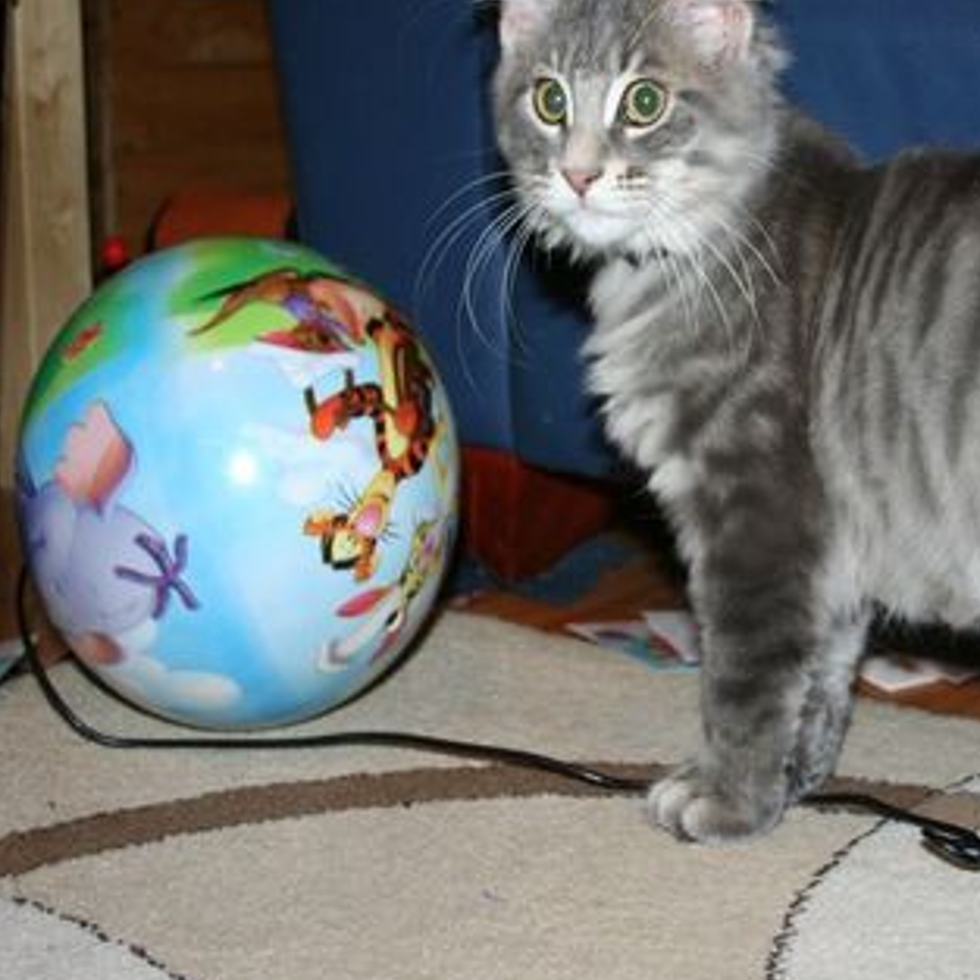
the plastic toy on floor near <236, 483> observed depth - 147.1 centimetres
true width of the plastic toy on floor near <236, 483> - 21.9 centimetres
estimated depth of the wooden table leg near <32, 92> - 206.5 centimetres
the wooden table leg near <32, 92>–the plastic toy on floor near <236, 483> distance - 69.0 centimetres
